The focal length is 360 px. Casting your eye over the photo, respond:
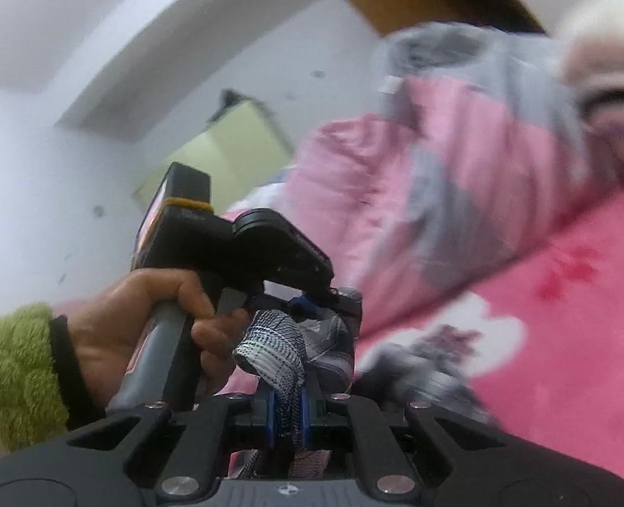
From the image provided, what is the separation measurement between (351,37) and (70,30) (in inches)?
76.91

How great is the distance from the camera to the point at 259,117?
86.17 inches

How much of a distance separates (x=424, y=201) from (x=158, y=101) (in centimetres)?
279.6

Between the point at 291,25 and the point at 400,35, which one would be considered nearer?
the point at 400,35

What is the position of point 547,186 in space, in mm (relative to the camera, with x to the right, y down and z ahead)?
(315, -97, 417)

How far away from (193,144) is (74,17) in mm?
1308

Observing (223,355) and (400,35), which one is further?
(400,35)

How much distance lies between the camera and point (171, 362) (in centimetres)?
17.3

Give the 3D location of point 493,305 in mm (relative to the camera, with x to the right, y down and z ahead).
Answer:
(215, 56, 395)

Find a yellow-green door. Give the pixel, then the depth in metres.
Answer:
[232,144], 2.229 metres

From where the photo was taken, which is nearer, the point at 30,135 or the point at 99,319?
the point at 99,319

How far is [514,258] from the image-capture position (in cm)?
44.1

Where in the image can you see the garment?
(429,372)

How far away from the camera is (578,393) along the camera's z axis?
176 mm

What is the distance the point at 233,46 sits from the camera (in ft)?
7.912

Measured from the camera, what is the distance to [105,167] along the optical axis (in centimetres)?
223.7

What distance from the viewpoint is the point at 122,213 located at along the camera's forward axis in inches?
84.69

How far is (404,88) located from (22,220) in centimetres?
179.5

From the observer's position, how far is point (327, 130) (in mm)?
704
